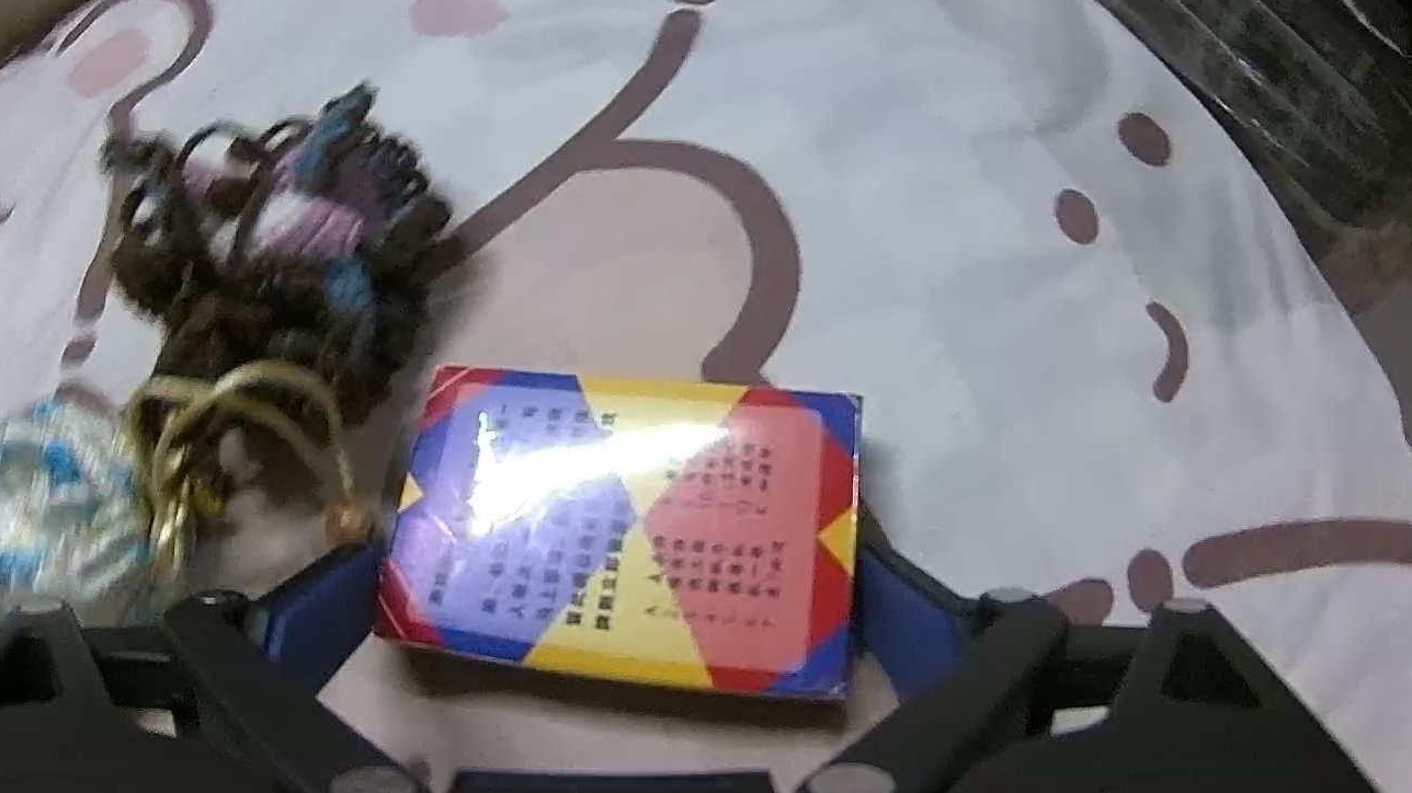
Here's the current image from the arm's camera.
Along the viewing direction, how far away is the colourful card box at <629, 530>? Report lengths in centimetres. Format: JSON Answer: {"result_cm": 12.9}
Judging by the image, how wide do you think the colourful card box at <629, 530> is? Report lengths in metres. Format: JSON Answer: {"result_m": 0.050}
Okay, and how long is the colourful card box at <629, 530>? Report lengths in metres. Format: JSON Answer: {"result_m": 0.076}
